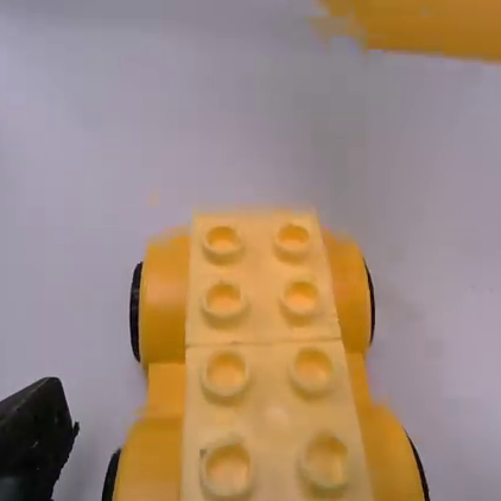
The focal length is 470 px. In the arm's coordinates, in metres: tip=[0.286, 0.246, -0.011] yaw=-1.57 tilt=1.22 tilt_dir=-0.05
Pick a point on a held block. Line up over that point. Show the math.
Held block: pixel (446, 1)
Where the gripper would land: (296, 401)
Offset right in the picture ≈ 0.017 m
Offset up in the picture ≈ 0.036 m
Picture right, in the arm's axes = (cos(yaw), sin(yaw)) = (cos(-1.57), sin(-1.57)) = (0.001, -1.000)
Picture up, in the arm's axes = (-sin(yaw), cos(yaw)) = (1.000, 0.001)
Move = offset right * picture right + offset up * picture up = 0.017 * (0.001, -1.000) + 0.036 * (1.000, 0.001) = (0.036, -0.017) m
New position = tip + move = (0.286, 0.246) + (0.036, -0.017) = (0.322, 0.229) m
Distance to move = sqrt(0.036^2 + (-0.017)^2) = 0.040 m
Lined up before the move (within 0.02 m)? 0.040 >= 0.02, so no
